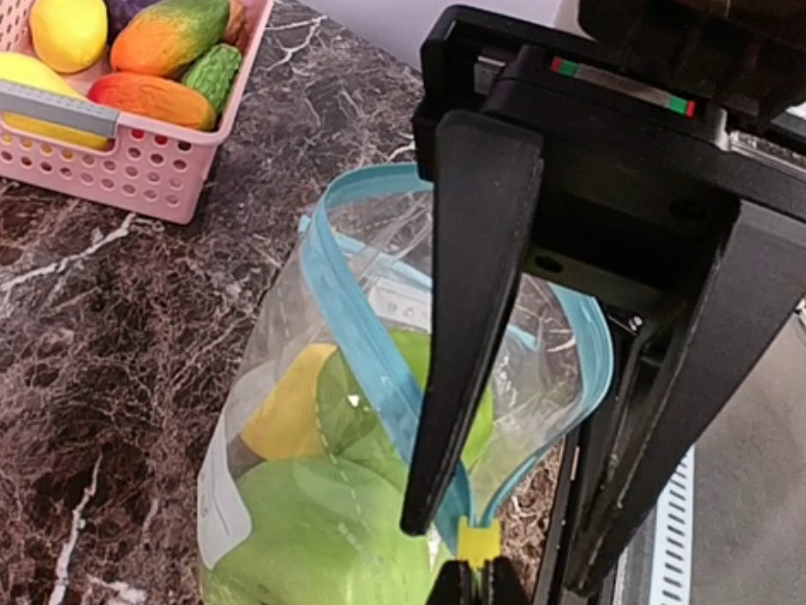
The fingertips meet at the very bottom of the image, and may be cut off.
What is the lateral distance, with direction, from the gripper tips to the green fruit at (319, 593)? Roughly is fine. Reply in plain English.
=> Laterally, the green fruit at (319, 593) lies away from the gripper tips by 4 centimetres to the left.
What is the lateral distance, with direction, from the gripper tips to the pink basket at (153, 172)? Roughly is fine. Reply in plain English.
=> Laterally, the pink basket at (153, 172) lies away from the gripper tips by 19 centimetres to the left.
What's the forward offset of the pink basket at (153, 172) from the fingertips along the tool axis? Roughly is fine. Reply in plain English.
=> In the gripper's forward direction, the gap from the tips to the pink basket at (153, 172) measures 25 centimetres.
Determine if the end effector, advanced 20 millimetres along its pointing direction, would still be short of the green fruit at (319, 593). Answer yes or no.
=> Yes.
